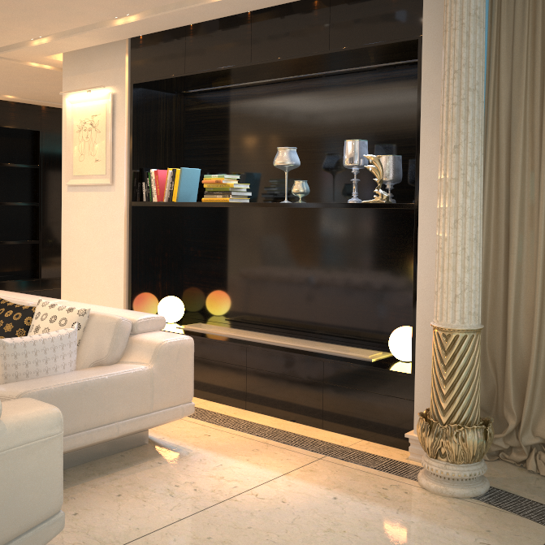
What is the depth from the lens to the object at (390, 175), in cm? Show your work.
Edges: (388, 154), (395, 202)
Actual size across the view ≈ 30.5 cm
Size in the image = √((395 - 388)² + (202 - 154)²) = 49 px
Focal length ≈ 720 px
Distance = focal length · actual size / size in the image = 720 · 30.5 / 49 = 448.2 cm
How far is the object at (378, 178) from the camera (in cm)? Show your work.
Edges: (378, 155), (377, 202)
Actual size across the view ≈ 28.2 cm
Size in the image = √((378 - 377)² + (202 - 155)²) = 47 px
Distance = focal length · actual size / size in the image = 720 · 28.2 / 47 = 432.0 cm
